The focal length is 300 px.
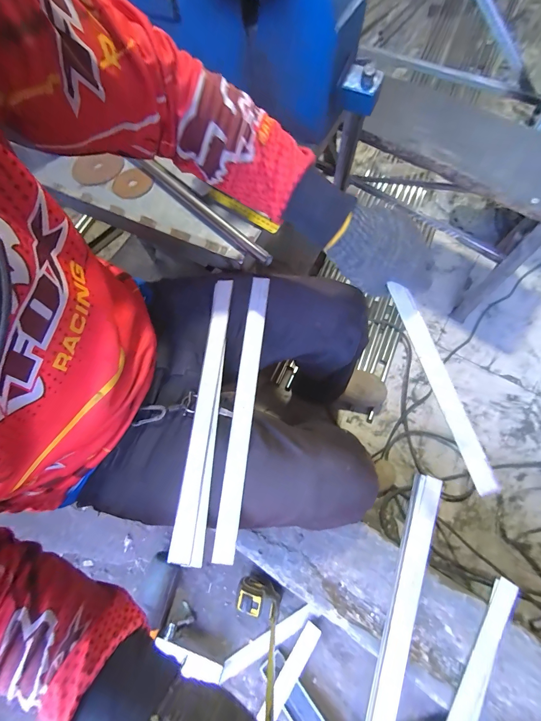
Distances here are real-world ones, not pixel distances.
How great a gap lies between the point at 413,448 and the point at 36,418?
88.2 centimetres

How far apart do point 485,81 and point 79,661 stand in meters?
1.720

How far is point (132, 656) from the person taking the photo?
0.885 feet

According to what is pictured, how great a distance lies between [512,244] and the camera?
966 mm

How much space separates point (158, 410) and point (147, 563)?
0.386m

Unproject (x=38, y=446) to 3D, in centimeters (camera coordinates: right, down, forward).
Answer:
(-21.2, 7.9, 27.3)

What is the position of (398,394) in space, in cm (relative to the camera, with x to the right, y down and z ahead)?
(40.1, 10.5, 93.6)

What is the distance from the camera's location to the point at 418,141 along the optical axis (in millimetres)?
743

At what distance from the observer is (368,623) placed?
0.441 meters

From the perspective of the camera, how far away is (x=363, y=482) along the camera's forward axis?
0.375m

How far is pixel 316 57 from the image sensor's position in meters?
0.411

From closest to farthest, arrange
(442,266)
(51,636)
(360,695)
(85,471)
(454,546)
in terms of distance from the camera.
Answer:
1. (51,636)
2. (85,471)
3. (360,695)
4. (454,546)
5. (442,266)

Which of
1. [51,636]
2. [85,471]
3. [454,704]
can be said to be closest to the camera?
[51,636]

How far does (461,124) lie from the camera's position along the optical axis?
0.757 metres

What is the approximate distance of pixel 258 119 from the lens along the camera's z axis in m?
0.297

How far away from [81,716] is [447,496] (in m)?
0.833

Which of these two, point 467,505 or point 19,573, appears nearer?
point 19,573

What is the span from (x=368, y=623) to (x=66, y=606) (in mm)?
405

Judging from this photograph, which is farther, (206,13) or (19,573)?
(206,13)

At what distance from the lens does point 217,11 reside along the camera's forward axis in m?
0.409

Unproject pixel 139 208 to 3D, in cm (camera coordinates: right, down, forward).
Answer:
(-22.9, -26.5, 52.0)

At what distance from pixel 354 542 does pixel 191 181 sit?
664 millimetres

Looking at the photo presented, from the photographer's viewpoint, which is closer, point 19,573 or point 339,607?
point 19,573
